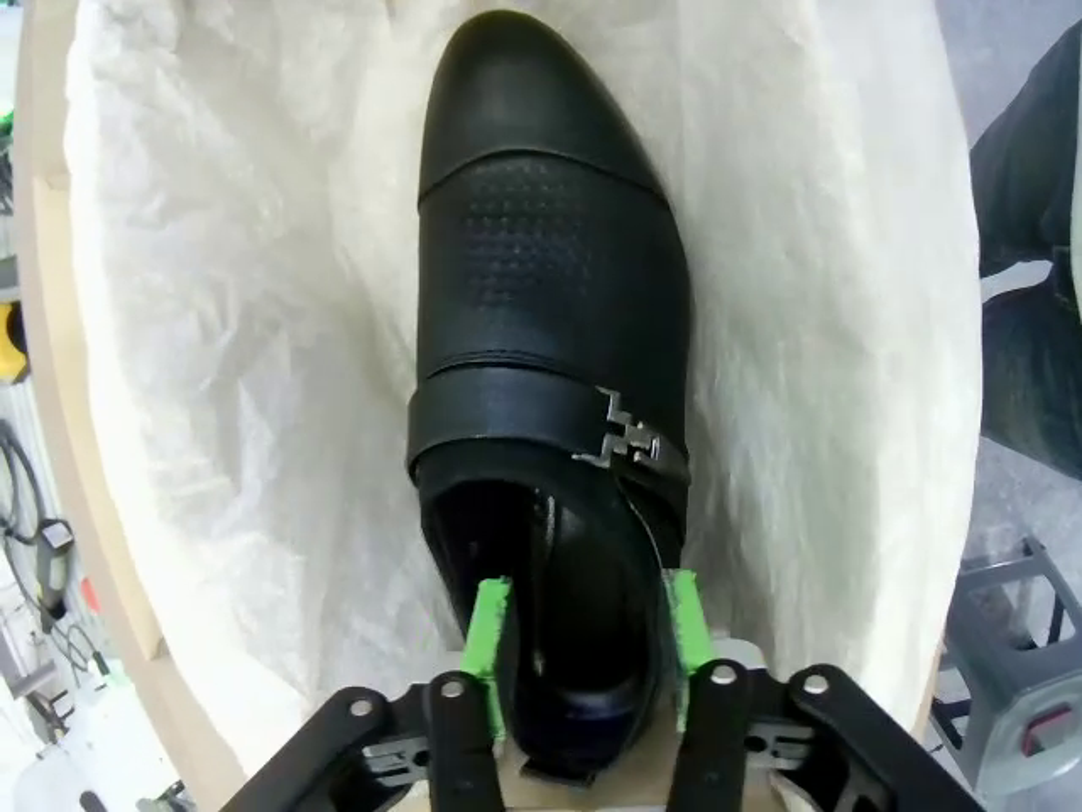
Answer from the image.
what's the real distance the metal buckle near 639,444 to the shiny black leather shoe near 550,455 ~2.7 cm
